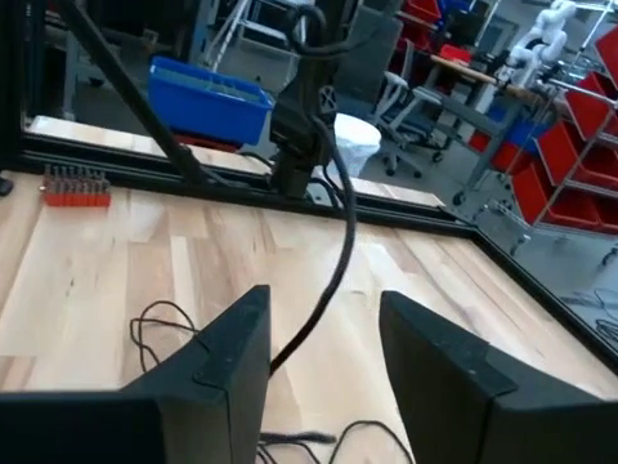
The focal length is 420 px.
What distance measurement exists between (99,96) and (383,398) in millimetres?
2843

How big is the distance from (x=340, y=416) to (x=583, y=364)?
37.6 cm

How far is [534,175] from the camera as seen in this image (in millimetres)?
3022

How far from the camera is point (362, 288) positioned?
504mm

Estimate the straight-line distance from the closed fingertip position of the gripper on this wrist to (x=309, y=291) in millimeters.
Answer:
355

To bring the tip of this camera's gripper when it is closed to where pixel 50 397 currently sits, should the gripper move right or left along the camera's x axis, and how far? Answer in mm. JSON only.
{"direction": "left", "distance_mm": 27}

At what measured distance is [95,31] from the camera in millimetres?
414

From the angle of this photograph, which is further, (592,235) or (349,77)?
(592,235)

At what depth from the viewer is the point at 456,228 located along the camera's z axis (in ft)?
2.454

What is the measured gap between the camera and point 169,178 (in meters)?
0.535

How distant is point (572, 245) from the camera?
3557 mm

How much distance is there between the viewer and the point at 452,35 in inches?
172.22

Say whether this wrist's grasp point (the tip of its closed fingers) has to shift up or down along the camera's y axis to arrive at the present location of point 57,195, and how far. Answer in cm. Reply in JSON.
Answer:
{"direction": "up", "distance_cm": 5.8}

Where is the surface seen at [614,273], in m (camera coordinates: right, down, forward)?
(2.380, 0.326, 3.335)

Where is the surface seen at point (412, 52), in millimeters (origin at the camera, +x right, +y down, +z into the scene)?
(843, -1469, 3443)

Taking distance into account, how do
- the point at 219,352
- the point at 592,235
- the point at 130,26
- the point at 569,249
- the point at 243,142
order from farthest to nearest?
the point at 569,249 > the point at 592,235 > the point at 130,26 > the point at 243,142 > the point at 219,352

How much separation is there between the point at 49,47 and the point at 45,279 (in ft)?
7.223

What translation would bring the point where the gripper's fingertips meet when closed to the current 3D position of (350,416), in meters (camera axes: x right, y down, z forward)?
(0.028, 0.130, 0.227)

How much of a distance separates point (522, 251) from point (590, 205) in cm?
57.2

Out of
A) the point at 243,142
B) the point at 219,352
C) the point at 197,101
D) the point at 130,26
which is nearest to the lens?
the point at 219,352

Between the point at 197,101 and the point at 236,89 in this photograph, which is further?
the point at 236,89

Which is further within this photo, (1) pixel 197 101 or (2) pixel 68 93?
(2) pixel 68 93

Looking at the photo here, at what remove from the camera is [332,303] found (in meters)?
0.458

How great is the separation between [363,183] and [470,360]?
78.0 centimetres

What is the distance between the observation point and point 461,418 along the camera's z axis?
67 mm

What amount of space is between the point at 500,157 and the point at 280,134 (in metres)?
3.218

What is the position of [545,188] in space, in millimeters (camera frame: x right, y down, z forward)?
(1631, -299, 2948)
